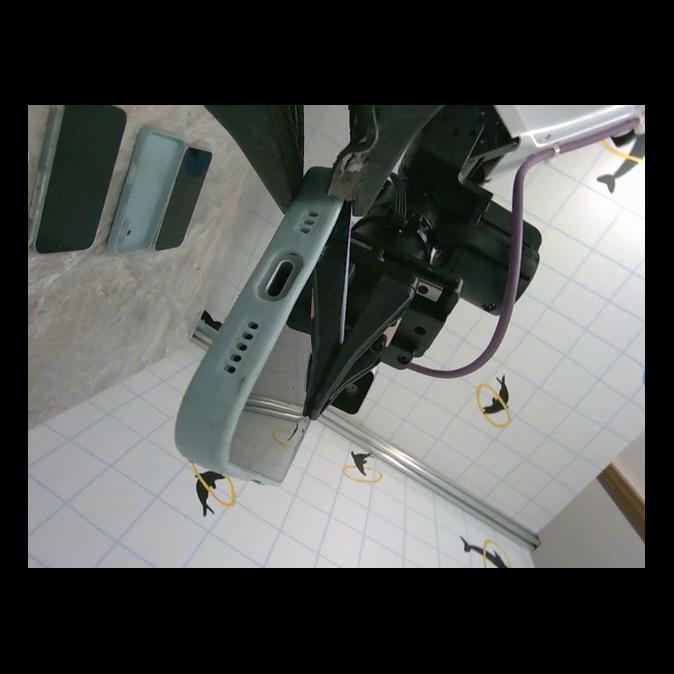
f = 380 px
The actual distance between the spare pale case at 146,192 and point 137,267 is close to 11.8cm.
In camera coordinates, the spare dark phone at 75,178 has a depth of 34.0cm.
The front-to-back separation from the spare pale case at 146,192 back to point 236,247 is 41.7cm.
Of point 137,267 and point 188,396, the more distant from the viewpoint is point 137,267.
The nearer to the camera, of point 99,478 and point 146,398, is point 99,478.
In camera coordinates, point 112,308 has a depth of 52.3cm.
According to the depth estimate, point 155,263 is 56.0cm from the camera.
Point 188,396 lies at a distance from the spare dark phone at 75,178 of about 37.9cm.
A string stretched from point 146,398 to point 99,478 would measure 19.0cm.
